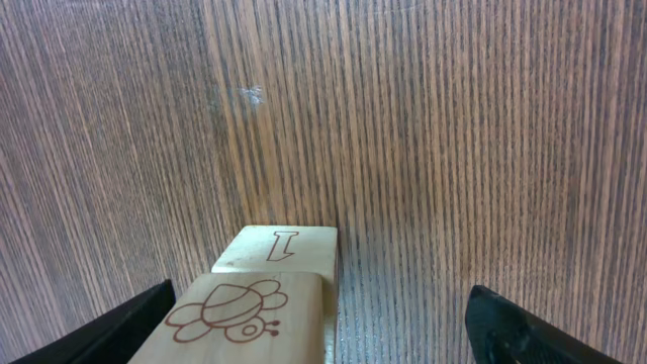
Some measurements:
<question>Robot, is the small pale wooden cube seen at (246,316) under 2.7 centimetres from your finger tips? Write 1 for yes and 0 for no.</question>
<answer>0</answer>
